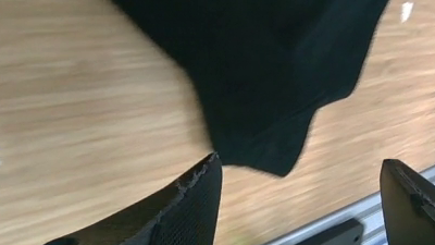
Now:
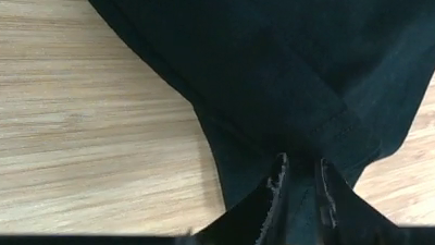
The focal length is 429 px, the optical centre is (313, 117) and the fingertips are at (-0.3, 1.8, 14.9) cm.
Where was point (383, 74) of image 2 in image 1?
[330, 26]
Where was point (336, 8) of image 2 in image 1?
out of view
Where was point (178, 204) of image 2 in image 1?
[170, 140]
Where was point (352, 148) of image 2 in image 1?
[301, 95]
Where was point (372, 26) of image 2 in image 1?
out of view
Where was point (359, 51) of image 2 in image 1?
[306, 6]
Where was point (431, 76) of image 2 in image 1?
[376, 27]
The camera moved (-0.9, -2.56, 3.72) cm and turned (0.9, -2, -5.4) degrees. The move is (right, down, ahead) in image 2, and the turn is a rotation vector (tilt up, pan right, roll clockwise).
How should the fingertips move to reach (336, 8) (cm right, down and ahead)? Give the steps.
Same point in image 1: out of view, so can't triangulate
Depth by eye ≈ 16.0 cm
Right of the camera = (x - centre x) × depth / focal length = (336 - 313) × 16.0 / 429 = 0.9 cm
Down from the camera = (y - centre y) × depth / focal length = (8 - 117) × 16.0 / 429 = -4.1 cm
Offset = (right, down, depth) - fingertips = (0.9, -4.1, 16.0) - (-0.3, 1.8, 14.9) = (1.2, -5.9, 1.1) cm
Between the fingers? no
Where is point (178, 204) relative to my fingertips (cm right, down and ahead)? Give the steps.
Same point in image 1: (170, 140)
Lens distortion: small
Without the rotation = (170, 140) rotated by (-0.9, 2, 5.4) degrees = (185, 134)
Shift in y = 134 - 204 = -70 px
Pixels from centre = 134 - 117 = 17 px
Depth = (focal length × move down - pixels from centre × move ahead) / shift = (429 × (-2.56) - 17 × 3.72) / (-70) = (-1098.24 - 63.24) / (-70) = -1161.48 / (-70) = 16.6 cm
Right of the camera = (x - centre x) × depth / focal length = (178 - 313) × 16.6 / 429 = -5.2 cm
Down from the camera = (y - centre y) × depth / focal length = (204 - 117) × 16.6 / 429 = 3.4 cm
Offset = (right, down, depth) - fingertips = (-5.2, 3.4, 16.6) - (-0.3, 1.8, 14.9) = (-4.9, 1.6, 1.7) cm
Between the fingers? no
